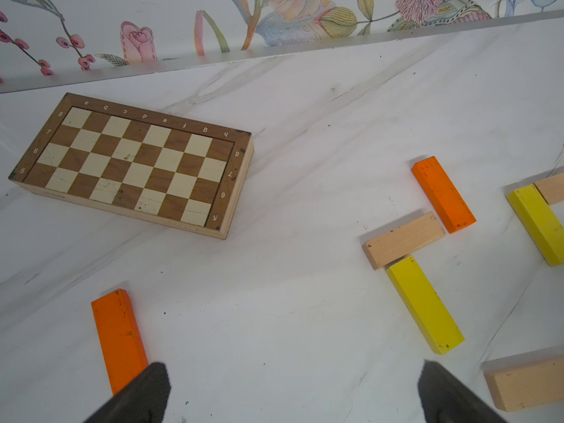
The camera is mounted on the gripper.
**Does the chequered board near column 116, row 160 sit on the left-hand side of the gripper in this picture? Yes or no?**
yes

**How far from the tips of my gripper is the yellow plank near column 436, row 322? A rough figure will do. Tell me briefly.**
Around 0.22 m to the yellow plank near column 436, row 322.

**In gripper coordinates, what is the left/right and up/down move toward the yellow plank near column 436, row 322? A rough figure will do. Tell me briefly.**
Move 0.14 m right and 0.11 m down.

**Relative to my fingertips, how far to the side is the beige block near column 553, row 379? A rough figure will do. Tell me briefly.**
Estimate: 0.24 m right.

